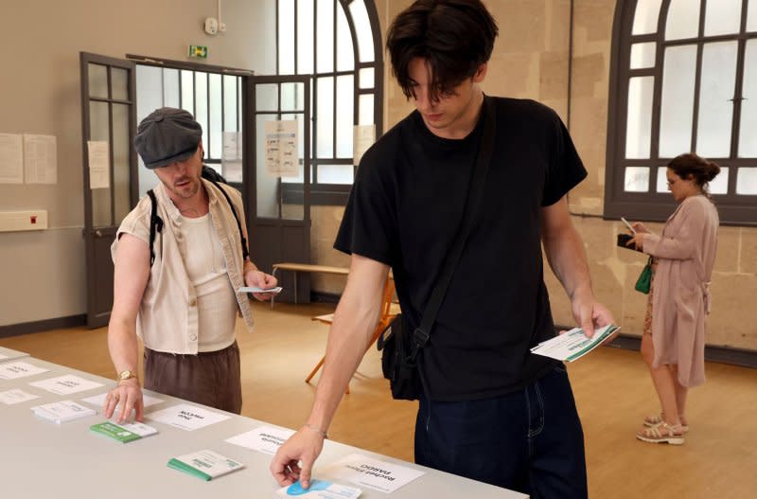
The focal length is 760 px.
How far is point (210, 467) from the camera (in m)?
1.668
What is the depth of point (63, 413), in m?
2.041
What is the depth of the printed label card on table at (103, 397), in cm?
218.8
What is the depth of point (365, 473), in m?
1.643
